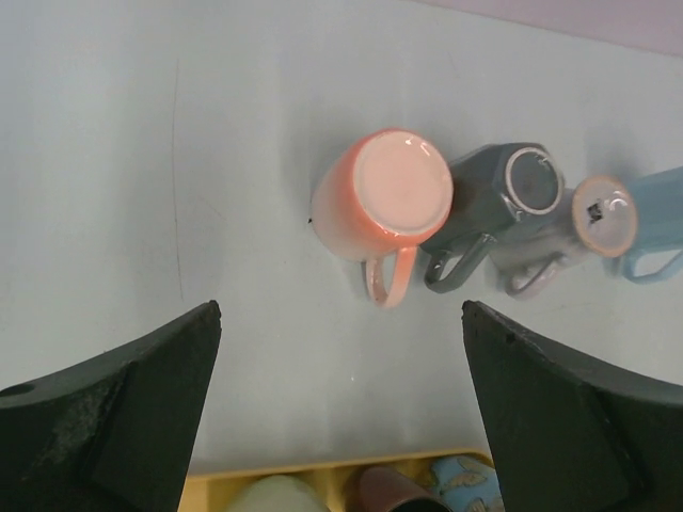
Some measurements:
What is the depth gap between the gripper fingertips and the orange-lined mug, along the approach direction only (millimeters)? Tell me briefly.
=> That'd be 121 millimetres.
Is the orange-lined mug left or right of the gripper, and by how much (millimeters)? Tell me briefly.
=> Close to 27 millimetres to the right.
